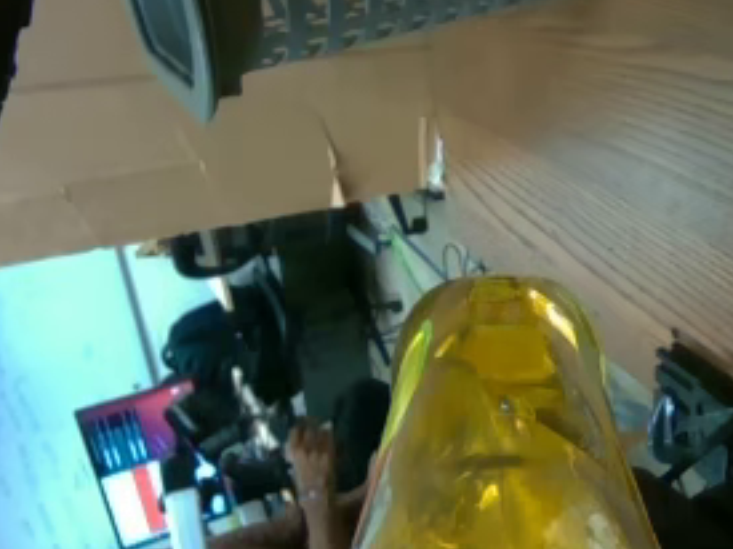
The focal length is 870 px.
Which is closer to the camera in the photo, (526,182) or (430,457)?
(430,457)

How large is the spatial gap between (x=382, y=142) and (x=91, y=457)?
2922 mm

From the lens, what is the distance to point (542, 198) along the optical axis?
2.395 ft

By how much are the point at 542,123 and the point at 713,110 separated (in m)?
0.217

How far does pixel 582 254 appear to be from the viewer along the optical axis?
27.00 inches

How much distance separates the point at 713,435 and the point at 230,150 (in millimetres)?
568

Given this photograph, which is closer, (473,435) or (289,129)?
(473,435)

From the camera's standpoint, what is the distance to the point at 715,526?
1.374ft

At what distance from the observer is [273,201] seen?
93.0 cm

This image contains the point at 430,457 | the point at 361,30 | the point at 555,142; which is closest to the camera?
the point at 430,457

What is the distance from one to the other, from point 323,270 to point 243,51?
12.134 feet

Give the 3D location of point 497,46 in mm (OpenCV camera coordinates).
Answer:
(114, -196, 741)

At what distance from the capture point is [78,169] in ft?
2.918

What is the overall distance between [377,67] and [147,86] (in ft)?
0.716

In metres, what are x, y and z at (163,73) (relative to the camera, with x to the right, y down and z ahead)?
(-0.121, -0.124, 0.569)

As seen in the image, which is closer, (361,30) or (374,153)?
(361,30)

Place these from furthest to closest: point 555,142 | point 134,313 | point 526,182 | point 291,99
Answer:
point 134,313 > point 291,99 > point 526,182 > point 555,142

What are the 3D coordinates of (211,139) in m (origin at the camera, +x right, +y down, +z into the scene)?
(-0.146, -0.132, 0.900)

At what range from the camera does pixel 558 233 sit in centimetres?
71.3

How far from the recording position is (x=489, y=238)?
0.852 metres

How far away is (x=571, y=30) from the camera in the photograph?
62.3 cm

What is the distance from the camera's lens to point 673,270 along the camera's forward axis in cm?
57.1

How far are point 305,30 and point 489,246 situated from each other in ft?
1.381
